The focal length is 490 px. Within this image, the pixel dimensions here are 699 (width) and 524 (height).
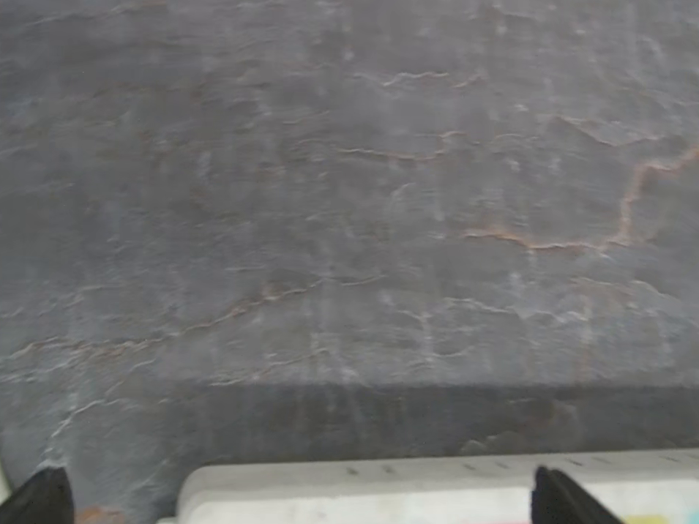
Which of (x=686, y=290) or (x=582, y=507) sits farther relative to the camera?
(x=686, y=290)

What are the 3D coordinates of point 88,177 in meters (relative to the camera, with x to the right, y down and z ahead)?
(-0.097, -0.029, 0.170)

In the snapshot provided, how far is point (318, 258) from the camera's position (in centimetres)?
19.2

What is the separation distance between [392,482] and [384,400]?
3.2 centimetres

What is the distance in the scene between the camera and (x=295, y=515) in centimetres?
15.6

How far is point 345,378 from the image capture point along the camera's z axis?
19.1cm

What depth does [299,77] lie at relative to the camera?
19.8cm

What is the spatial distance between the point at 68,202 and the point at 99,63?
5.3 cm

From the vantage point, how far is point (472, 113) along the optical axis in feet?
0.722

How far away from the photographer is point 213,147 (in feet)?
0.606

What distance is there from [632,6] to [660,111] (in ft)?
0.174

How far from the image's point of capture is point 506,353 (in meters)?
0.212

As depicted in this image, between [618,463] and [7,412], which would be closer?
[7,412]

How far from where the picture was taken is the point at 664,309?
0.777 ft

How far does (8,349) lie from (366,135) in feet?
0.496

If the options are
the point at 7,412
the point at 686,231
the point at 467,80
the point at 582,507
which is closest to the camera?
the point at 582,507

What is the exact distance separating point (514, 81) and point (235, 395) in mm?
177

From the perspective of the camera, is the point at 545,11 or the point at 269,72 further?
the point at 545,11

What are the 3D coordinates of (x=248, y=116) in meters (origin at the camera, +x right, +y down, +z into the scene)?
(-0.041, -0.055, 0.190)

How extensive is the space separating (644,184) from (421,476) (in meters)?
0.167

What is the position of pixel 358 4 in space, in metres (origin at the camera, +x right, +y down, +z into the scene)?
(0.003, -0.108, 0.210)

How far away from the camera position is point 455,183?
21.4 centimetres

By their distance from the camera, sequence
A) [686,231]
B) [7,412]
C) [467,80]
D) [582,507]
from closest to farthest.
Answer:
[582,507]
[7,412]
[467,80]
[686,231]
